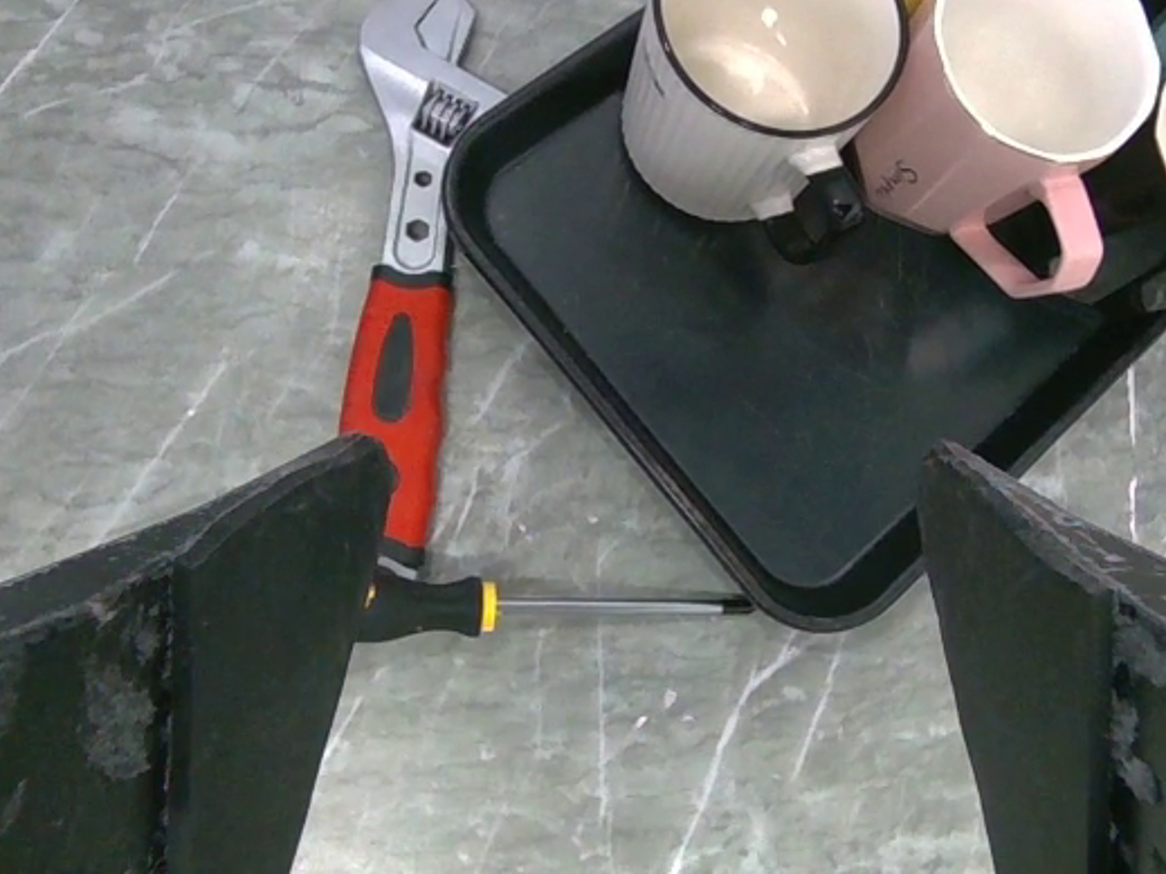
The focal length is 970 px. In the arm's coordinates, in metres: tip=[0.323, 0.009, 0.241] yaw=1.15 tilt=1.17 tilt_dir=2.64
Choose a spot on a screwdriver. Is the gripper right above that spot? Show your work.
Screwdriver: at (461, 605)
Going straight down, the gripper lands at: (551, 548)
Offset right in the picture ~ -0.031 m
Offset up in the picture ~ -0.022 m
Picture right, in the arm's axes = (cos(yaw), sin(yaw)) = (cos(1.15), sin(1.15)) = (0.408, 0.913)
Picture up, in the arm's axes = (-sin(yaw), cos(yaw)) = (-0.913, 0.408)
Move = offset right * picture right + offset up * picture up = -0.031 * (0.408, 0.913) + (-0.022) * (-0.913, 0.408) = (0.007, -0.037) m
New position = tip + move = (0.323, 0.009) + (0.007, -0.037) = (0.330, -0.028) m
Distance to move = sqrt(0.007**2 + (-0.037)**2) = 0.038 m
Lined up (within 0.02 m)? 0.038 >= 0.02, so no
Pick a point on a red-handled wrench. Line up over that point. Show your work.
Red-handled wrench: at (414, 32)
Going straight down, the gripper lands at: (551, 548)
Offset right in the picture ~ -0.066 m
Offset up in the picture ~ 0.197 m
Picture right, in the arm's axes = (cos(yaw), sin(yaw)) = (cos(1.15), sin(1.15)) = (0.408, 0.913)
Picture up, in the arm's axes = (-sin(yaw), cos(yaw)) = (-0.913, 0.408)
Move = offset right * picture right + offset up * picture up = -0.066 * (0.408, 0.913) + 0.197 * (-0.913, 0.408) = (-0.207, 0.020) m
New position = tip + move = (0.323, 0.009) + (-0.207, 0.020) = (0.116, 0.029) m
Distance to move = sqrt((-0.207)**2 + 0.020**2) = 0.208 m
Lined up already (within 0.02 m)? 0.208 >= 0.02, so no
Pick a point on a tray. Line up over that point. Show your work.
Tray: at (778, 378)
Going straight down, the gripper lands at: (551, 548)
Offset right in the picture ~ 0.087 m
Offset up in the picture ~ 0.070 m
Picture right, in the arm's axes = (cos(yaw), sin(yaw)) = (cos(1.15), sin(1.15)) = (0.408, 0.913)
Picture up, in the arm's axes = (-sin(yaw), cos(yaw)) = (-0.913, 0.408)
Move = offset right * picture right + offset up * picture up = 0.087 * (0.408, 0.913) + 0.070 * (-0.913, 0.408) = (-0.028, 0.108) m
New position = tip + move = (0.323, 0.009) + (-0.028, 0.108) = (0.295, 0.117) m
Distance to move = sqrt((-0.028)**2 + 0.108**2) = 0.112 m
Lined up already (within 0.02 m)? 0.112 >= 0.02, so no
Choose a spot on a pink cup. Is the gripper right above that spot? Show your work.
Pink cup: at (1023, 97)
Going straight down, the gripper lands at: (551, 548)
Offset right in the picture ~ 0.147 m
Offset up in the picture ~ 0.149 m
Picture right, in the arm's axes = (cos(yaw), sin(yaw)) = (cos(1.15), sin(1.15)) = (0.408, 0.913)
Picture up, in the arm's axes = (-sin(yaw), cos(yaw)) = (-0.913, 0.408)
Move = offset right * picture right + offset up * picture up = 0.147 * (0.408, 0.913) + 0.149 * (-0.913, 0.408) = (-0.076, 0.195) m
New position = tip + move = (0.323, 0.009) + (-0.076, 0.195) = (0.247, 0.204) m
Distance to move = sqrt((-0.076)**2 + 0.195**2) = 0.209 m
Lined up (within 0.02 m)? 0.209 >= 0.02, so no
